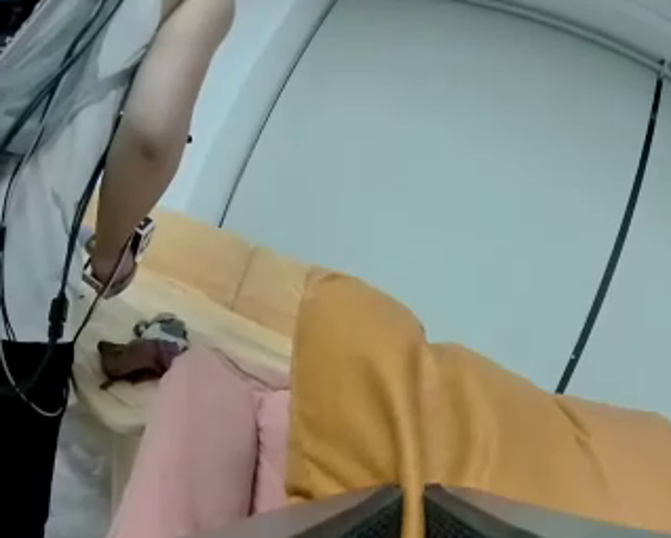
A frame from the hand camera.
The surface at [650, 296] and the surface at [165, 279] are 2.02 meters apart.
Measured in 3D, the distance from the surface at [279, 188] to the surface at [199, 159] is 0.40 meters.
The depth of the surface at [224, 207] is 1.68 meters.
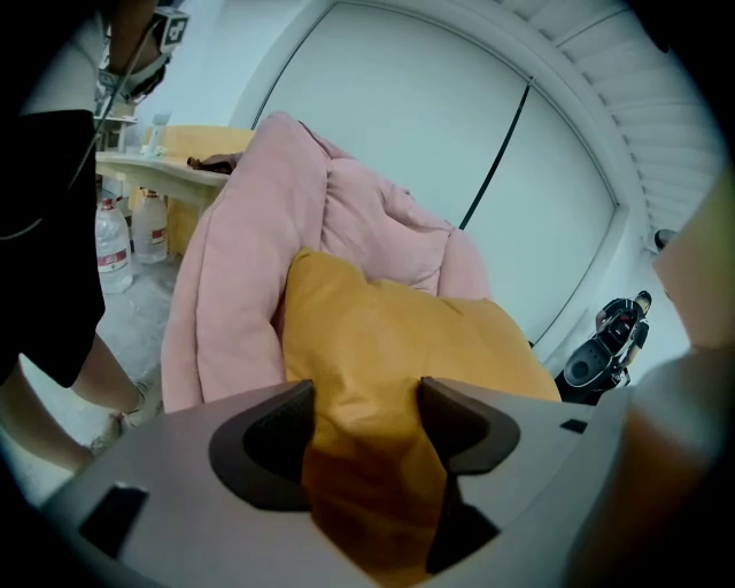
The surface at [301, 203] and the surface at [302, 244] are 0.05 meters apart.
Measured in 3D, the distance from the surface at [403, 252] to the surface at [346, 137] is 1.15 meters.
The depth of the surface at [403, 252] is 0.35 meters.
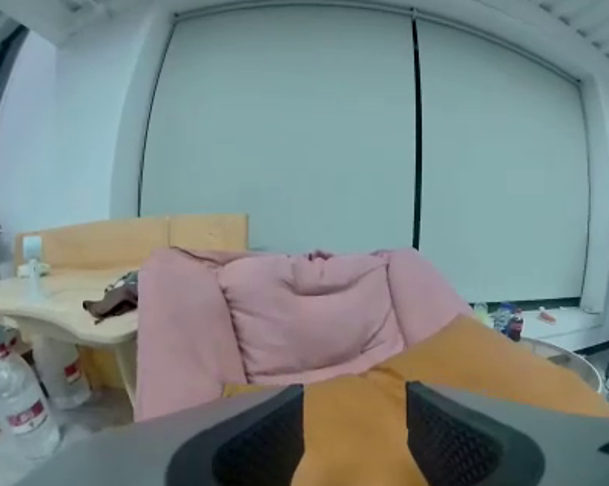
The surface at [545, 183] and the surface at [166, 400] are 2.23 meters apart.
Measured in 3D, the distance from the surface at [223, 147] to the surface at [174, 350] is 1.37 meters.
The depth of the surface at [223, 147] is 1.38 meters.
